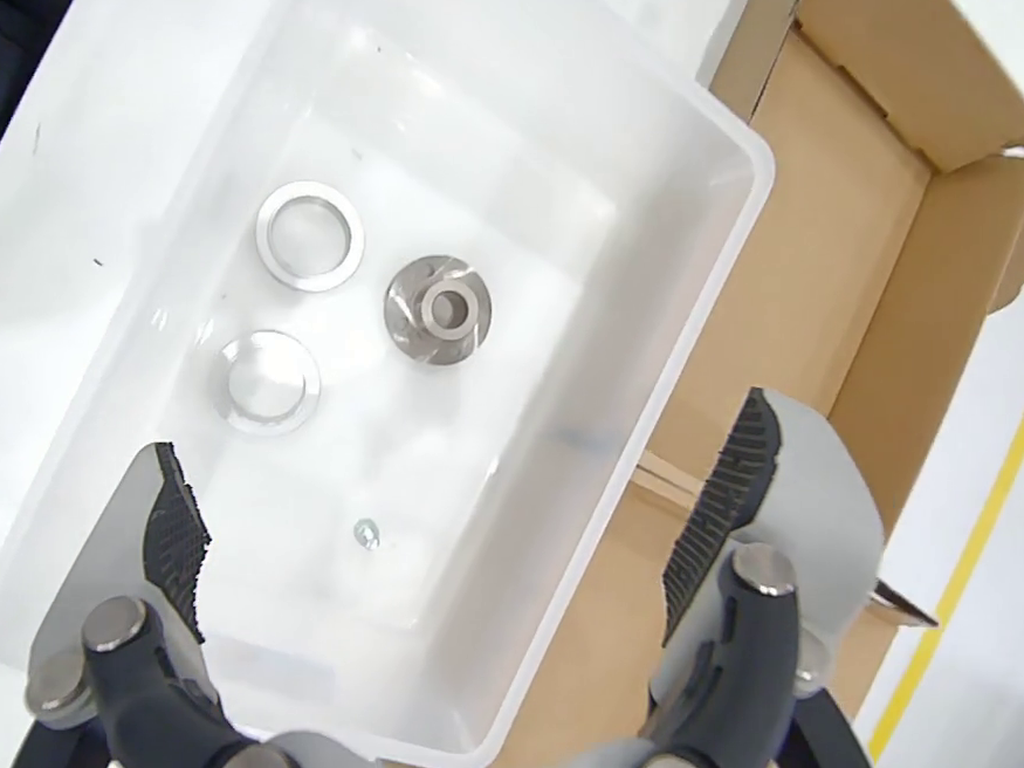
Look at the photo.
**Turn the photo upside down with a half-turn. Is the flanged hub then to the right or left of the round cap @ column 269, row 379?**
Left

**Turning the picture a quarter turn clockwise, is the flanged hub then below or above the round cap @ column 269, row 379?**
Below

